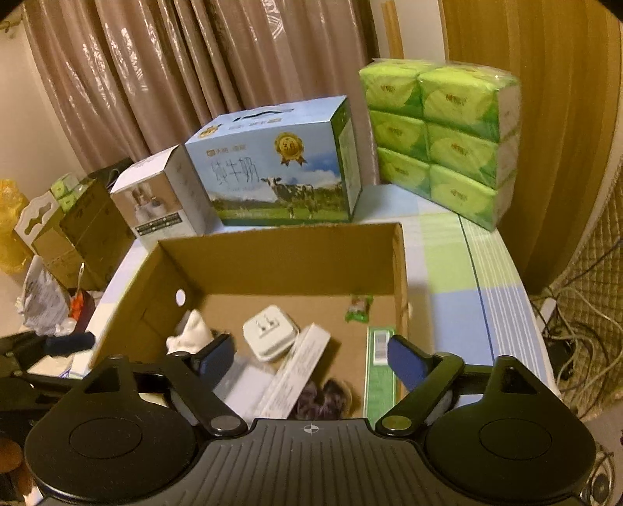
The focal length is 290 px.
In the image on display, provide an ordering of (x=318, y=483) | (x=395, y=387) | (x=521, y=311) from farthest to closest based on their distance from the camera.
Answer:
1. (x=521, y=311)
2. (x=395, y=387)
3. (x=318, y=483)

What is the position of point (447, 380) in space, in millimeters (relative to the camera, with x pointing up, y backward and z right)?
(-32, -75, 40)

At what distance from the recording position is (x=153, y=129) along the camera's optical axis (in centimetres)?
124.5

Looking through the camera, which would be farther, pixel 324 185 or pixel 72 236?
pixel 72 236

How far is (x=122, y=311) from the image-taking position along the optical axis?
0.31 m

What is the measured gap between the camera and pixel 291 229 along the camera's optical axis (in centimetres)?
32.8

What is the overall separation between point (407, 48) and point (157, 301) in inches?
31.55

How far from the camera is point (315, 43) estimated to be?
3.242 ft

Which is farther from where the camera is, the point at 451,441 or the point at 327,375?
the point at 327,375

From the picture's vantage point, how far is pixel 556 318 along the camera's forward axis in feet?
1.80

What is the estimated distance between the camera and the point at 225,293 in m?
0.46

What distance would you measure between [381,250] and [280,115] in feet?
0.90

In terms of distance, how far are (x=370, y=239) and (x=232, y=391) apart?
10.00 inches

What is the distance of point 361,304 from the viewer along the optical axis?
15.28 inches

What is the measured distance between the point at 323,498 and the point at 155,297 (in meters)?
0.40

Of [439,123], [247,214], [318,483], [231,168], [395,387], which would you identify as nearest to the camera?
[318,483]

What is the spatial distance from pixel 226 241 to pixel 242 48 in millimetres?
1138

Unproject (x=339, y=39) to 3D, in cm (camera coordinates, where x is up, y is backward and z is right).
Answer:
(98.5, -95.6, 12.1)

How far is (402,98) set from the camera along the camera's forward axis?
39.6 centimetres

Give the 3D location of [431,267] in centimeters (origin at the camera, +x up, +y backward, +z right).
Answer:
(0.3, -40.9, 17.9)

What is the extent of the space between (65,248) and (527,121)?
1534 millimetres

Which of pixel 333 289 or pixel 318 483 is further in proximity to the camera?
pixel 333 289

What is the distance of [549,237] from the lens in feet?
2.03
